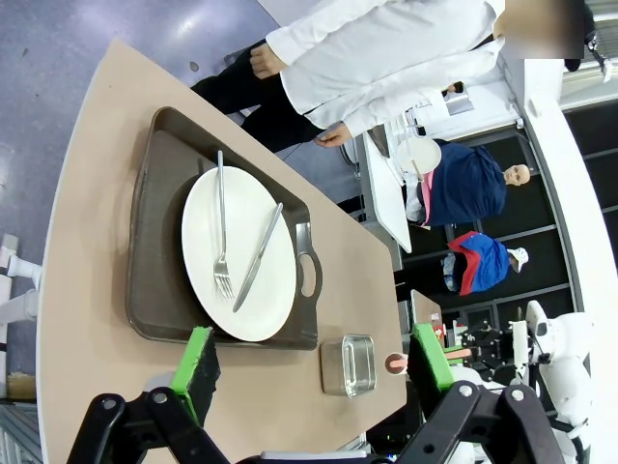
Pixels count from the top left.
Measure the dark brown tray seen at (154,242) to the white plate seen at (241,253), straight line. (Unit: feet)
0.5ft
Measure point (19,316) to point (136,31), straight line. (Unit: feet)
4.9ft
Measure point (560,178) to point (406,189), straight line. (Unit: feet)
9.6ft
